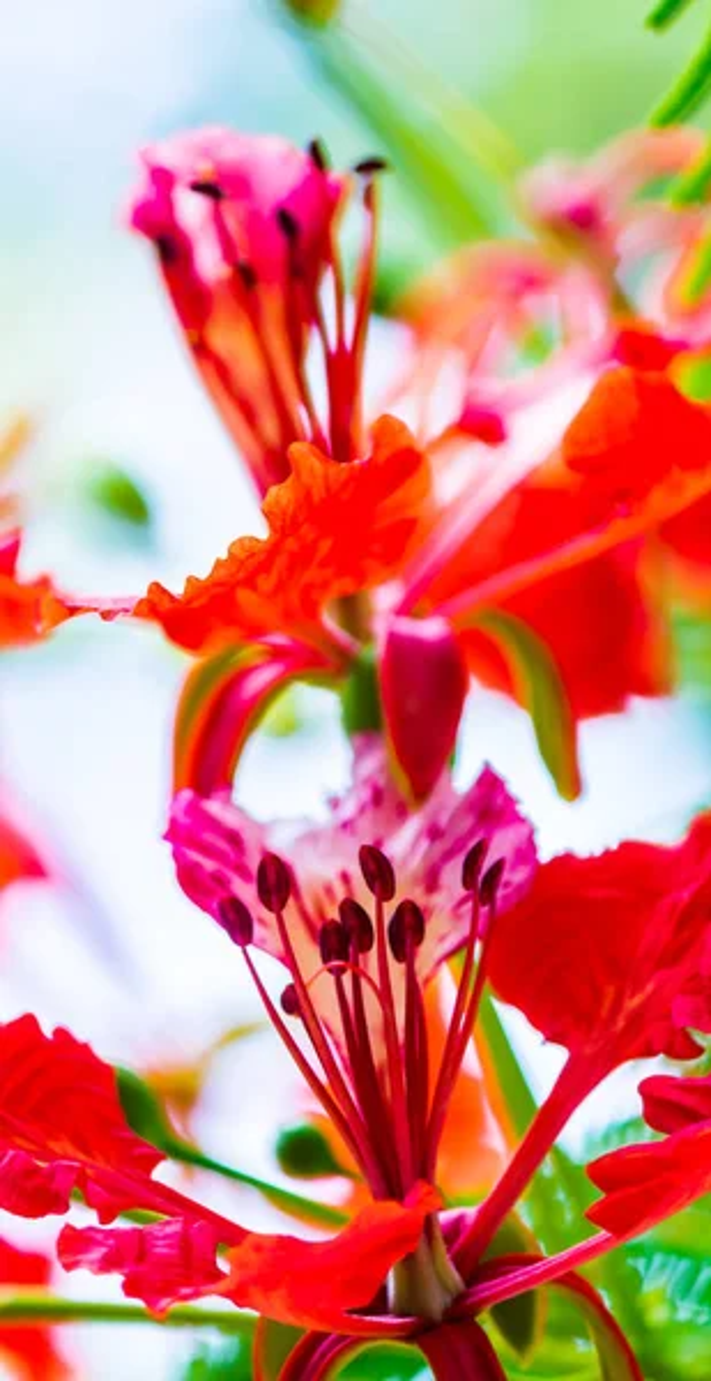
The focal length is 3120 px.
The scene depth at the magenta petal at (422,698) is 15 inches.
In this photo, of the spot at pixel (613,571) and the spot at pixel (320,974), the one closer to the camera is the spot at pixel (320,974).
The camera is separated from the spot at pixel (698,629) by 20 inches.
Along the camera's viewing axis, the spot at pixel (33,1055) is 14 inches out.
